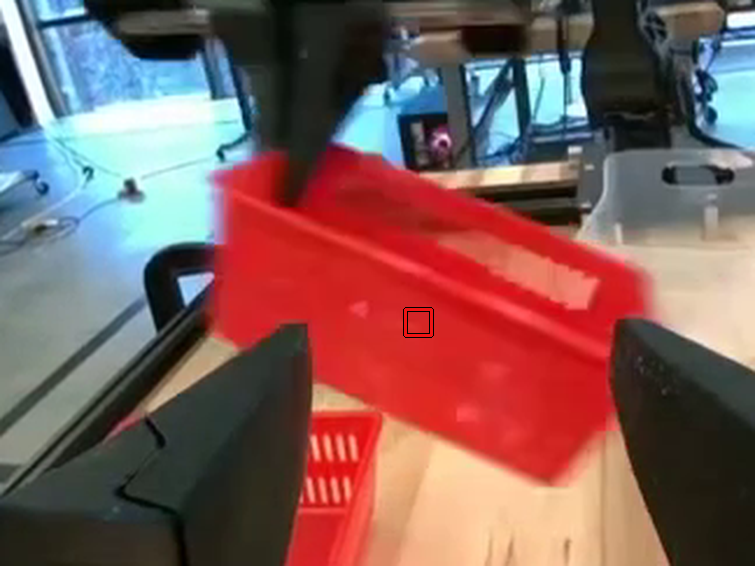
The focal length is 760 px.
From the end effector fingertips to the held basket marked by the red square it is 120 millimetres.
